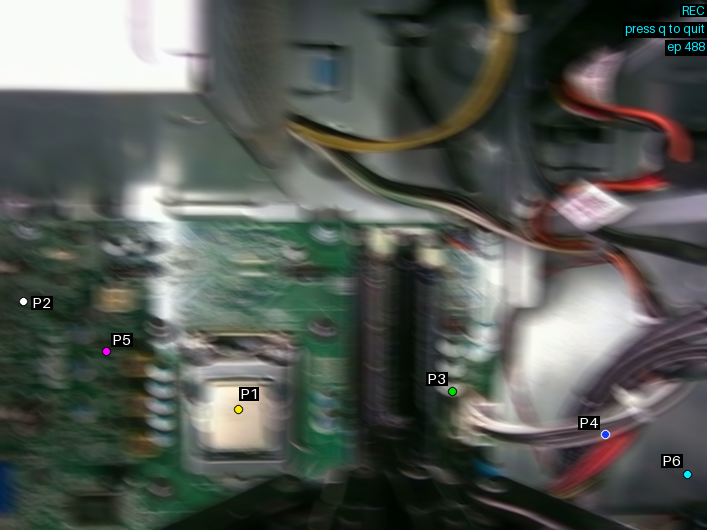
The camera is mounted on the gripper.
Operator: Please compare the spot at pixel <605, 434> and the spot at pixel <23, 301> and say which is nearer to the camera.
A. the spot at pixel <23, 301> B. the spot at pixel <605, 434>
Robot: B.
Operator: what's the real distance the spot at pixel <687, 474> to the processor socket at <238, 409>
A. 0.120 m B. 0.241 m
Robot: B.
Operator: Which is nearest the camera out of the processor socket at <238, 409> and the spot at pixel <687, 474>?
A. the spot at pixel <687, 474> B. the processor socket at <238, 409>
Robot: B.
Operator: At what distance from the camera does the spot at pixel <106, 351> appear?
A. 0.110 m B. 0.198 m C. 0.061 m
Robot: B.
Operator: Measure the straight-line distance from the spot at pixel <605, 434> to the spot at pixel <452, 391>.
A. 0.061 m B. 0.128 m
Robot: A.
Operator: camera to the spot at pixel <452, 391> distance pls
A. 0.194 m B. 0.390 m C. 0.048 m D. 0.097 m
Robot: A.
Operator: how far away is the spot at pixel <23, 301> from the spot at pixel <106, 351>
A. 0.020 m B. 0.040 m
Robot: B.
